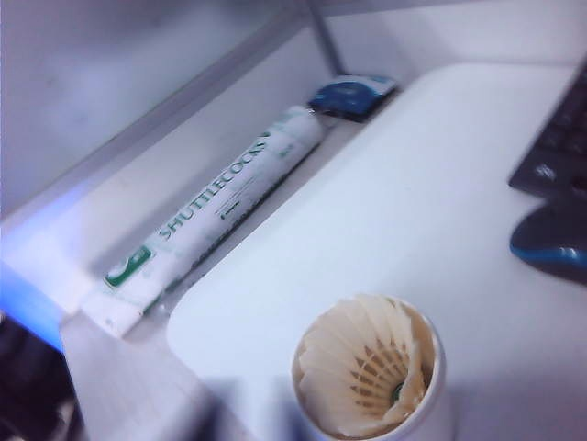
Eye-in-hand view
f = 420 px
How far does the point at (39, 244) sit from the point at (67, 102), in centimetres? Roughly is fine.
18 cm
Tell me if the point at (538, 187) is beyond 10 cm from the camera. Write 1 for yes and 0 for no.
1
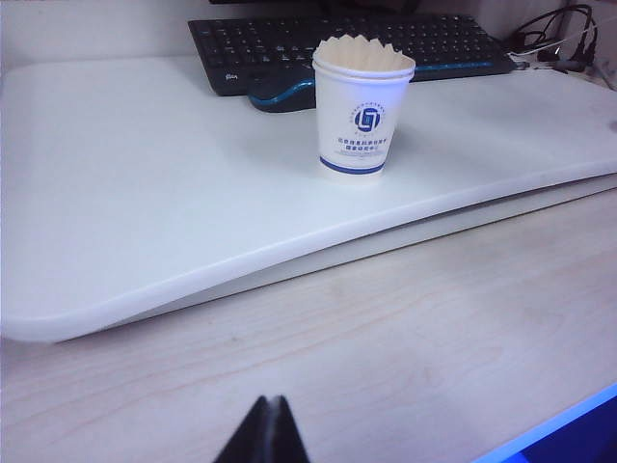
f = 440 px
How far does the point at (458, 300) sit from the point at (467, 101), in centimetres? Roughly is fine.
30 cm
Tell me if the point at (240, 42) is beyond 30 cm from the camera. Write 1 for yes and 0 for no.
1
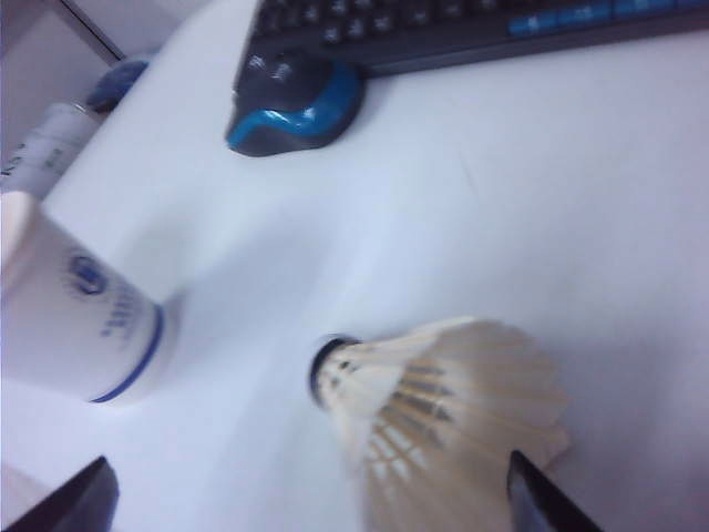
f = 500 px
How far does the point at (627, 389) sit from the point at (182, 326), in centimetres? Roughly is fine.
20 cm
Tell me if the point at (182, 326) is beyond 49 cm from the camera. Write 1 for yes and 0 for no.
0
